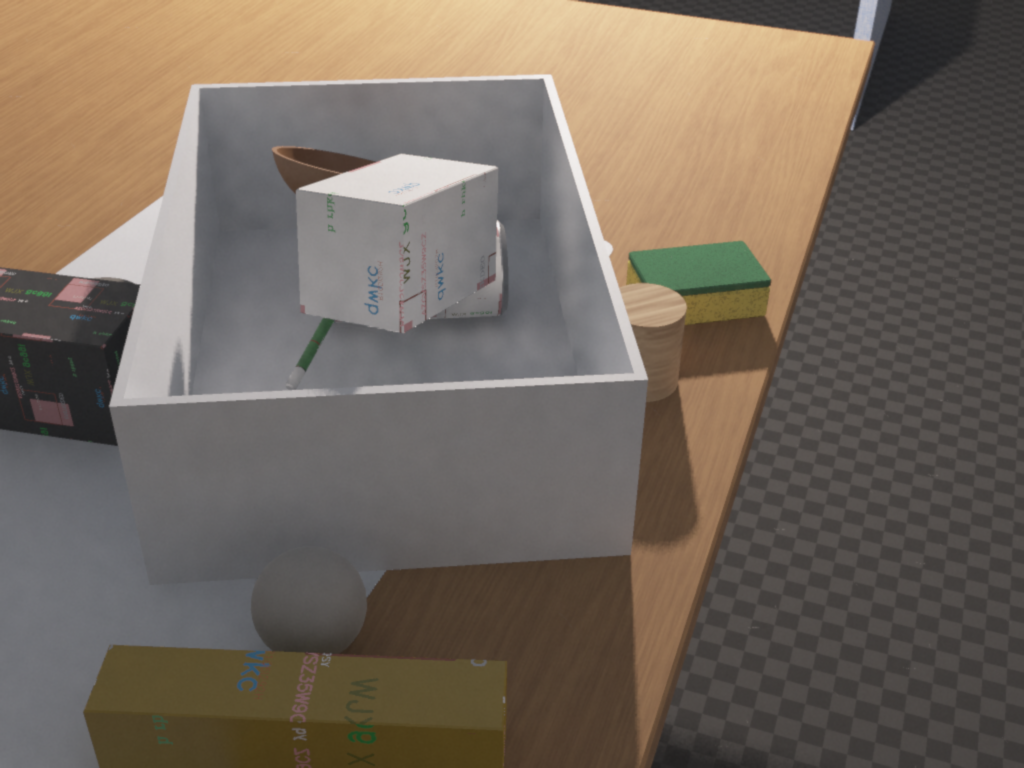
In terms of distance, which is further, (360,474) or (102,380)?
(102,380)

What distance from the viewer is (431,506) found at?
652 millimetres

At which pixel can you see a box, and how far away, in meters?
(396, 240), 0.681 meters

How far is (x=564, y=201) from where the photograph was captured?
2.756ft

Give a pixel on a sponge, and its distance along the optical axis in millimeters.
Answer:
[706,279], 863 millimeters

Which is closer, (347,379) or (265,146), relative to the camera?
(347,379)

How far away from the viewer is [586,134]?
111.7 cm

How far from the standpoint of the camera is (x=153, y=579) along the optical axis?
0.663 metres

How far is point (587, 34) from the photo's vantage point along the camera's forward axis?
1311 millimetres

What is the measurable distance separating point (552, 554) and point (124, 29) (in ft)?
2.906

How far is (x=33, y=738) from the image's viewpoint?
0.585m

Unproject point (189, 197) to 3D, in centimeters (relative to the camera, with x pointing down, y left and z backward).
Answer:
(-12.3, 21.3, -82.5)

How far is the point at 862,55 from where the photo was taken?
4.181 ft

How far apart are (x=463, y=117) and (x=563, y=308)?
17.1 cm

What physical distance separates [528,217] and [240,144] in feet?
0.744

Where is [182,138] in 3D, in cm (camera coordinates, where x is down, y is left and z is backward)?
(-16.3, 21.8, -82.7)

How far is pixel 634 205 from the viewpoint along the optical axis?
1.012 meters

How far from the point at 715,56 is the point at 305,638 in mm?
868
